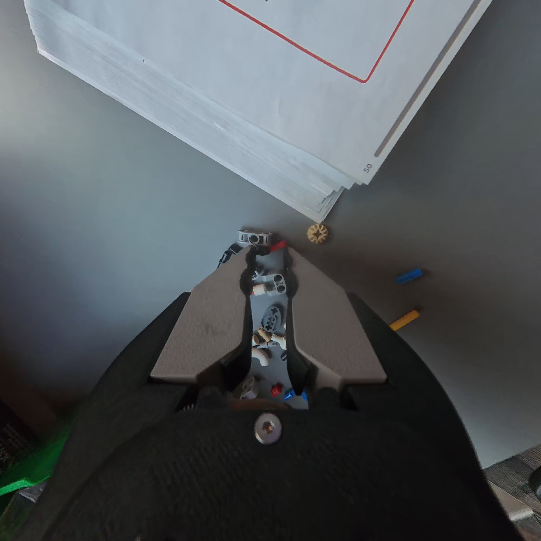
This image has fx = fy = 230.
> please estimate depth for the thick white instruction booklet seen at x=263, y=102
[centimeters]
Roughly 11.9 cm
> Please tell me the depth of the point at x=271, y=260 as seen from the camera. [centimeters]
Roughly 15.8 cm
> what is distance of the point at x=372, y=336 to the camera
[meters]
Roughly 0.076 m
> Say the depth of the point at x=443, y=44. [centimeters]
Roughly 9.5 cm
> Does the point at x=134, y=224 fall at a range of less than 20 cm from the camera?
Yes
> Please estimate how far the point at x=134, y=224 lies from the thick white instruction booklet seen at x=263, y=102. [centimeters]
Roughly 11.7 cm
